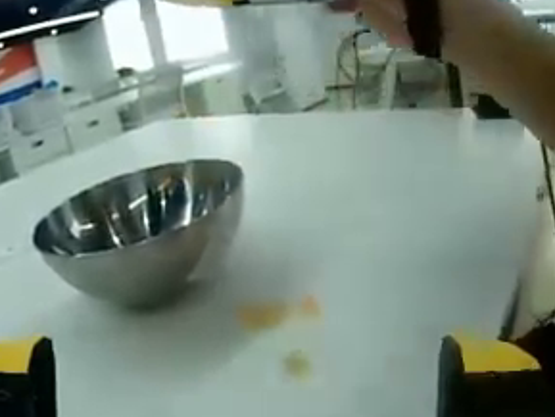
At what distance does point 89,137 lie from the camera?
2.50 metres

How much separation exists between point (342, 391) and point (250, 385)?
61 millimetres

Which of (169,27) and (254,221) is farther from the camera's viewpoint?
(169,27)

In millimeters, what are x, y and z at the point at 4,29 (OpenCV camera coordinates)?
(-4368, -2735, 4971)

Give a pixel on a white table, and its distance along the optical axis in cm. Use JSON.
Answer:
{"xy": [386, 198], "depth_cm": 46.9}

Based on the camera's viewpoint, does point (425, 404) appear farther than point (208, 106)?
No

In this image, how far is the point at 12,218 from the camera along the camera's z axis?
0.69 m

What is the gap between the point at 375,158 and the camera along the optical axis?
23.88 inches

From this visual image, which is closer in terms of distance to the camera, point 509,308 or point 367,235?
point 509,308

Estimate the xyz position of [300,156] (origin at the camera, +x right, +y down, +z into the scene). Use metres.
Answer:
(0.040, -0.088, 0.690)

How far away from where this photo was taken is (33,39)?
5.13 m

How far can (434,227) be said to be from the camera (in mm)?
386

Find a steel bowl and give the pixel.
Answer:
(139, 229)

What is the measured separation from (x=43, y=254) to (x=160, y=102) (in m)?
2.67

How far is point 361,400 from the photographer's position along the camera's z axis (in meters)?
0.22

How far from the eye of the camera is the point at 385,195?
18.82 inches

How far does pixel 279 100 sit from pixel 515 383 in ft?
13.11

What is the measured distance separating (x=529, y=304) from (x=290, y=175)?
0.41 m

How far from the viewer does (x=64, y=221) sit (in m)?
0.39
